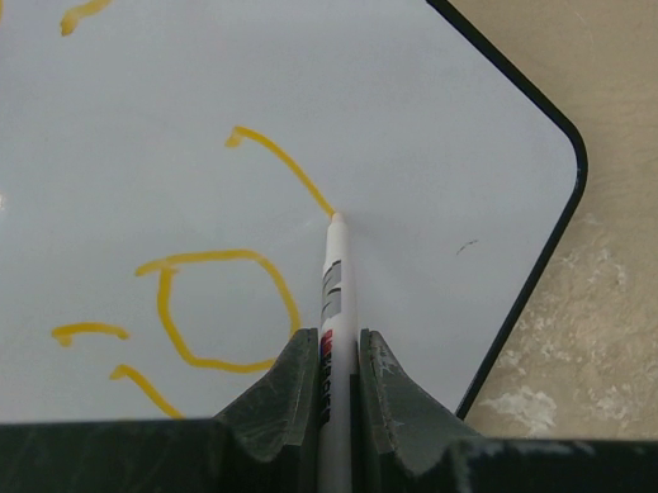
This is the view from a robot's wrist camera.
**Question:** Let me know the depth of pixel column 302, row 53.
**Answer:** Around 17.0 centimeters.

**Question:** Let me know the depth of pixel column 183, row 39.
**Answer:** Around 16.2 centimeters.

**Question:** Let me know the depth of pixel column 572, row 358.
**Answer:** Around 25.1 centimeters.

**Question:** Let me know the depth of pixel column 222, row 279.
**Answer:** Around 16.5 centimeters.

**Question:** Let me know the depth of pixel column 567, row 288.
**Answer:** Around 25.8 centimeters.

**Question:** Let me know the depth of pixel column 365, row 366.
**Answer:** Around 11.0 centimeters.

